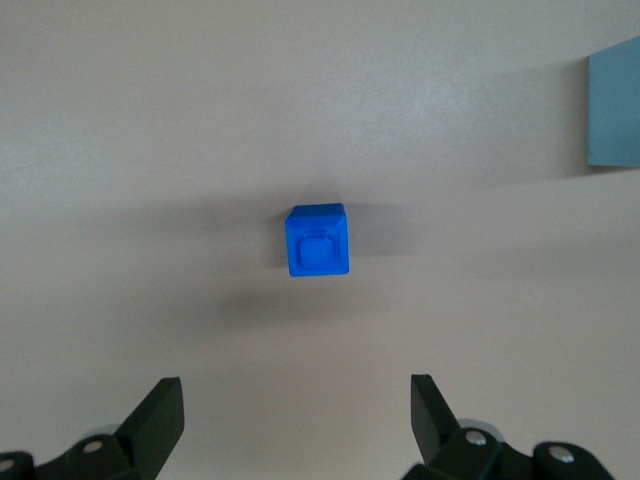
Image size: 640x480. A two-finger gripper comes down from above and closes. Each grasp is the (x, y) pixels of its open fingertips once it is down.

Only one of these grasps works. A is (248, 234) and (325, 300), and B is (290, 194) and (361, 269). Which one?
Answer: B

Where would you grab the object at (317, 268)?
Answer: [[277, 242], [360, 237]]

